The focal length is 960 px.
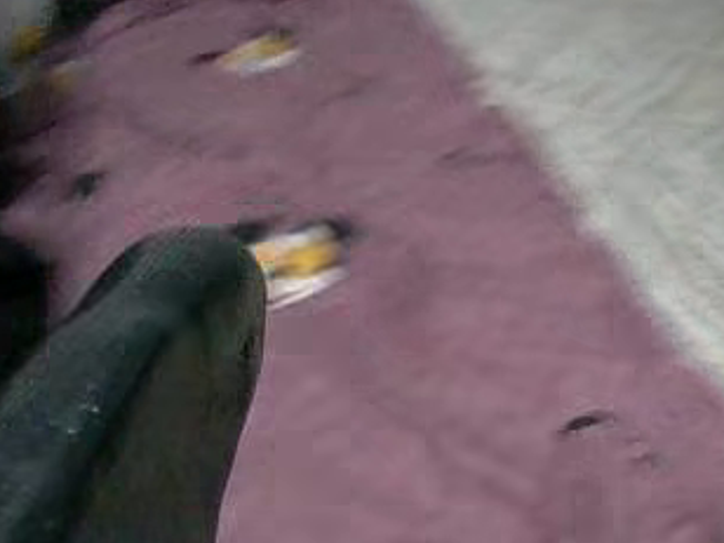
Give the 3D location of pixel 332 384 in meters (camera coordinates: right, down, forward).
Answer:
(-0.018, 0.075, 0.655)

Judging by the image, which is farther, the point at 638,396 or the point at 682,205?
the point at 682,205

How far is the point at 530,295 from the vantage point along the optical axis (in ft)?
2.233

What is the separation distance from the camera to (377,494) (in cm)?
56.1

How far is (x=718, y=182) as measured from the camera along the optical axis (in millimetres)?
815

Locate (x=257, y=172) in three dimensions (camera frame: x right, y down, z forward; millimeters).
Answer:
(-96, -94, 934)

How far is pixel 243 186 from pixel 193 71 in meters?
0.277

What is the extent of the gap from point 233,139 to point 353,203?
193mm

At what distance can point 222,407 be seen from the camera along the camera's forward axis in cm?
9.4

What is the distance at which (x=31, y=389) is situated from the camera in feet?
0.237

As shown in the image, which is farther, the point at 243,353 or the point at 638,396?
the point at 638,396

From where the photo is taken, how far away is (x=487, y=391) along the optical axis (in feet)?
2.002

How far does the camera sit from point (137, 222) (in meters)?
0.877

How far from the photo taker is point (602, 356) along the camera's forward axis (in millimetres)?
607

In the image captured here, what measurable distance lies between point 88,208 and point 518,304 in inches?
17.08

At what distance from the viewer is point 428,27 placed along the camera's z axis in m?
1.164

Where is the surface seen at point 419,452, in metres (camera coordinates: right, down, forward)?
(0.036, 0.109, 0.580)

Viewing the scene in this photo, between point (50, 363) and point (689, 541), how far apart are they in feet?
1.461

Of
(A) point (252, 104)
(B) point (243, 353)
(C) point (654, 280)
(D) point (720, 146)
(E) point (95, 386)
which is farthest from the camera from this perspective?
(A) point (252, 104)

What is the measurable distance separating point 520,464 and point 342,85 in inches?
23.93

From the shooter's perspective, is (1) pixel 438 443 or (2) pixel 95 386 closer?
(2) pixel 95 386

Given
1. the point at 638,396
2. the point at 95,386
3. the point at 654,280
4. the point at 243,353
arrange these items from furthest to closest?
1. the point at 654,280
2. the point at 638,396
3. the point at 243,353
4. the point at 95,386

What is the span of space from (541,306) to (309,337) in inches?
6.66
